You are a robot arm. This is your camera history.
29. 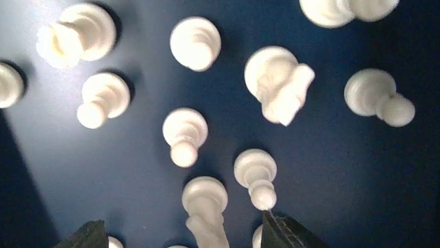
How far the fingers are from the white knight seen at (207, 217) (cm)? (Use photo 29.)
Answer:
About 1.8 cm from the white knight seen at (207, 217).
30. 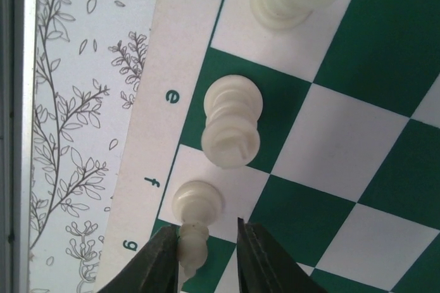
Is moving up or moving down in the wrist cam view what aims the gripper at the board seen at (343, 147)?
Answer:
Needs to go up.
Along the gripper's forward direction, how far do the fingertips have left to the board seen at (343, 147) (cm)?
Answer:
I'd say 1.9 cm.
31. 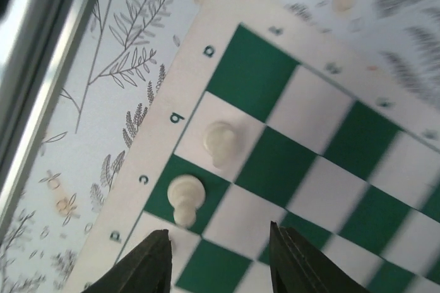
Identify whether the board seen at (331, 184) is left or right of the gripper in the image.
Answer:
Right.
